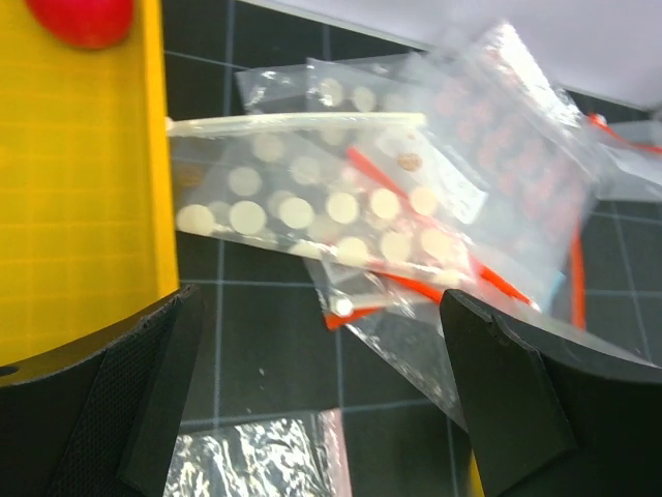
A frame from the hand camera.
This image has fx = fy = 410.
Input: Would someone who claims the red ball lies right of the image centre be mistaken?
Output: yes
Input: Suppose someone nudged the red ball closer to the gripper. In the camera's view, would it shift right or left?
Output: right
